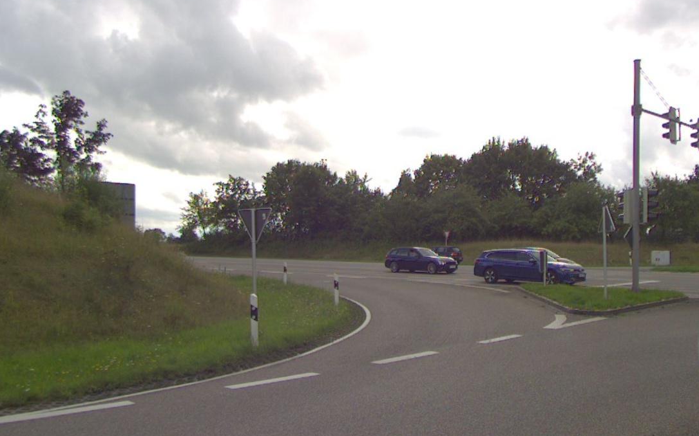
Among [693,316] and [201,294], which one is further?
[201,294]

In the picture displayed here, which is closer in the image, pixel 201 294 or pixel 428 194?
pixel 201 294

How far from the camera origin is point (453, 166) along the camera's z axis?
254ft

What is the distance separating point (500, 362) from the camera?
962cm

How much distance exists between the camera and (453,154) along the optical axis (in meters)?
78.9

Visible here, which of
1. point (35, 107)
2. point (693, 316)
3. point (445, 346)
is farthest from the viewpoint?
point (35, 107)

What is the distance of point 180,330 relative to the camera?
47.0 ft

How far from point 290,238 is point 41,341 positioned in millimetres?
63682

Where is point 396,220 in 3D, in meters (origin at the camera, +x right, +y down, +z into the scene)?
(4.89, 0.24, 66.22)

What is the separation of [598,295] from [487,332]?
6.77 m

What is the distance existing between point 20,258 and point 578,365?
11.9m

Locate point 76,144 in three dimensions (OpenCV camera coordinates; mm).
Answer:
(-13769, -3572, 31972)

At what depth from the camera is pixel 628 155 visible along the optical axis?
21.5m

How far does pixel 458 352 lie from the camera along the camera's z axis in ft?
34.7

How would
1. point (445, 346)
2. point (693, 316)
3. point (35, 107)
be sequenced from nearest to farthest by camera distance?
1. point (693, 316)
2. point (445, 346)
3. point (35, 107)

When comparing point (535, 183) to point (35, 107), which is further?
point (535, 183)

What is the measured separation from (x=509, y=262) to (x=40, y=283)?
19515mm

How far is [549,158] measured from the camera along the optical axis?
3028 inches

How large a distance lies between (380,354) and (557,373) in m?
3.01

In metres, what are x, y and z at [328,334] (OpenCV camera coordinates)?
(-0.44, 2.37, 13.30)

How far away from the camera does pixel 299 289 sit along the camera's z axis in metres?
24.3

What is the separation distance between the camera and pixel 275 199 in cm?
7777

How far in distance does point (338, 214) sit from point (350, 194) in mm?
2679
